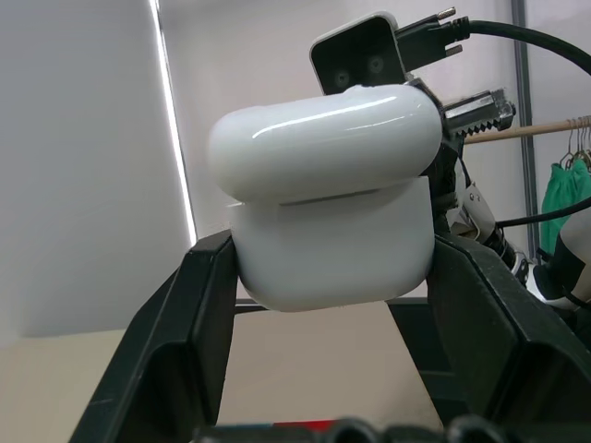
The depth of the white case at pixel (327,231) is 8.7 centimetres.
The surface at (314,297) lies at roughly 9.0 centimetres from the camera.
The surface at (216,257) is at a depth of 8.3 centimetres.
